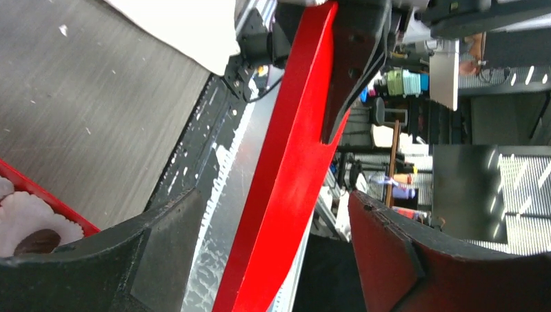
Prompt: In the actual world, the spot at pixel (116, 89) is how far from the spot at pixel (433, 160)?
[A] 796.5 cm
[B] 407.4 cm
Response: B

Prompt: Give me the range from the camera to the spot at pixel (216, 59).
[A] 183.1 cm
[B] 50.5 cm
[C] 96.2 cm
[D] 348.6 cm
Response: B

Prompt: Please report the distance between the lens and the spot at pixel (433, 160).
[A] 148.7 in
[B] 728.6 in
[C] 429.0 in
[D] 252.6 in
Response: A

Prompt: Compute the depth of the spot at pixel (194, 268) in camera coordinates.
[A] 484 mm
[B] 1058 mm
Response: A

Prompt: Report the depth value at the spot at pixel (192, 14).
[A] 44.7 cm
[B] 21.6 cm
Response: A

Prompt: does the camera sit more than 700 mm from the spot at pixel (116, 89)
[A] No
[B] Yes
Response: A

